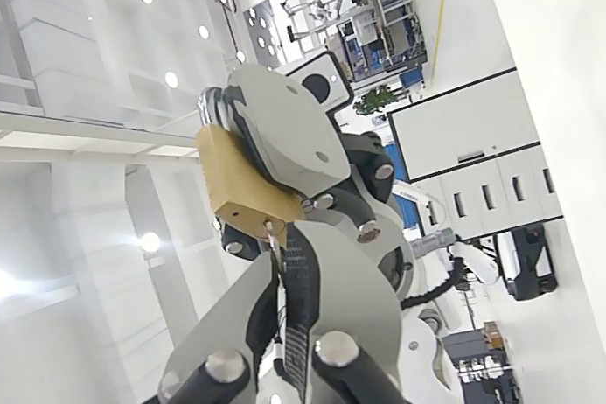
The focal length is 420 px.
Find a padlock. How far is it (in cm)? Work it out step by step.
Pixel: (240, 177)
Opposite edges: (214, 215), (257, 170)
Span in the image = √((257 − 214)² + (215 − 170)²) = 62 px
Actual span ≈ 2.6 cm
Distance = focal length × actual span / span in the image = 420 × 2.6 / 62 = 17.6 cm
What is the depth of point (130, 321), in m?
4.24
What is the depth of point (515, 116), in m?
1.95
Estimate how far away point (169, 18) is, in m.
6.68
